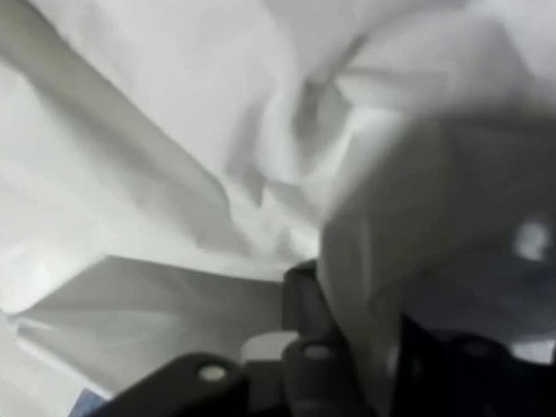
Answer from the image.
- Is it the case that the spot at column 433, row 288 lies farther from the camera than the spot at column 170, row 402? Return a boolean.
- True
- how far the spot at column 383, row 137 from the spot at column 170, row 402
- 60 mm
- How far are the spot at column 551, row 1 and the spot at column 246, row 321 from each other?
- 99 mm
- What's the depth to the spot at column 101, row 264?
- 179 mm
